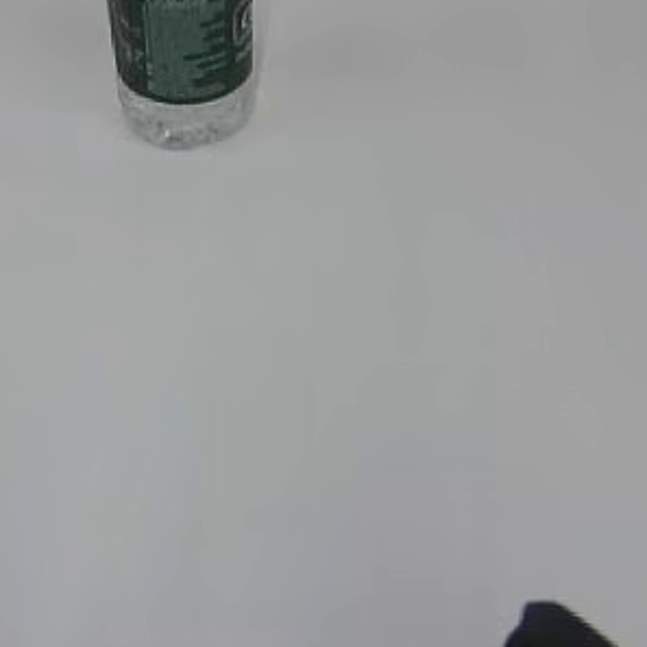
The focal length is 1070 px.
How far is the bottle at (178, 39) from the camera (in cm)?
43.0
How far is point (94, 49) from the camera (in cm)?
50.8
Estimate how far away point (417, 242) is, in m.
0.449
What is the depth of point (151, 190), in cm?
46.2
